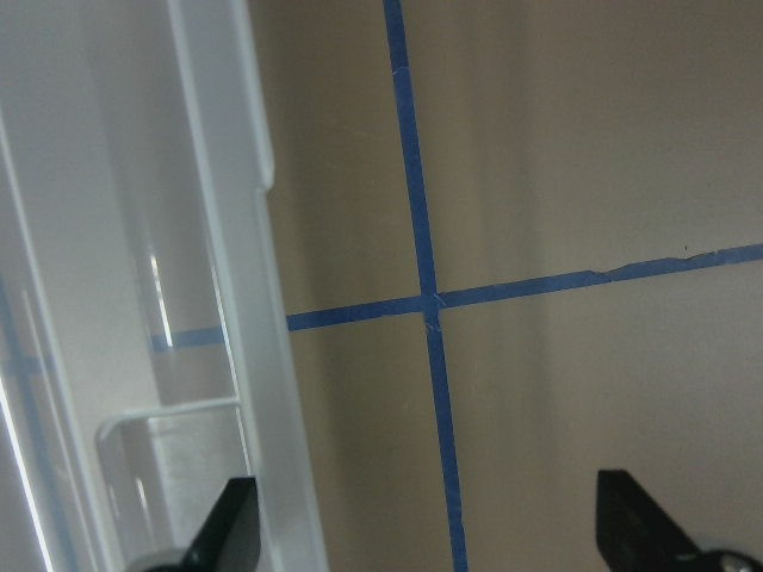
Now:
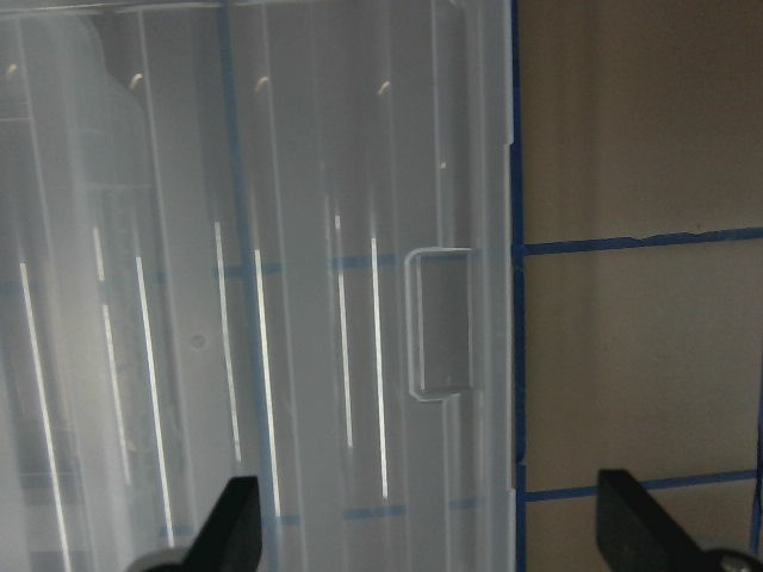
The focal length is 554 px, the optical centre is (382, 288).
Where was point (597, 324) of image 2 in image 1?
[554, 396]
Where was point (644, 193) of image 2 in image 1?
[605, 207]
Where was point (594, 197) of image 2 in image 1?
[534, 217]
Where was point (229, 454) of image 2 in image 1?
out of view
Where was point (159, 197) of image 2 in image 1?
out of view
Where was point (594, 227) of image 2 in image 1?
[538, 260]
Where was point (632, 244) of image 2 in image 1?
[594, 281]
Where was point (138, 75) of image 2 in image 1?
out of view
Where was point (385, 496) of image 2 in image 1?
out of view
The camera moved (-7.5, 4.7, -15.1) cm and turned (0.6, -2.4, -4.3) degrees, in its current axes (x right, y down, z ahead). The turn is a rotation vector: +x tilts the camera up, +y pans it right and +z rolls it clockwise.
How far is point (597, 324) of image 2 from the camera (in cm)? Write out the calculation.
In image 1: (554, 396)
Lens distortion: small
Corrected for the turn = (554, 396) rotated by (-0.6, 2.4, 4.3) degrees = (571, 417)
Disparity in y = 417 - 324 = 93 px
Pixels from centre = 417 - 288 = 129 px
Depth = (focal length * move down - pixels from centre * move ahead) / disparity = (554 * 4.7 - 129 * (-15.1)) / 93 = (2603.8 - (-1947.9)) / 93 = 4551.7 / 93 = 48.9 cm
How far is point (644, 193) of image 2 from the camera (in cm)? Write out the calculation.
In image 1: (605, 207)
Lens distortion: small
Corrected for the turn = (605, 207) rotated by (-0.6, 2.4, 4.3) degrees = (637, 230)
Disparity in y = 230 - 193 = 37 px
Pixels from centre = 230 - 288 = -58 px
Depth = (focal length * move down - pixels from centre * move ahead) / disparity = (554 * 4.7 - (-58) * (-15.1)) / 37 = (2603.8 - 875.8) / 37 = 1728 / 37 = 46.7 cm
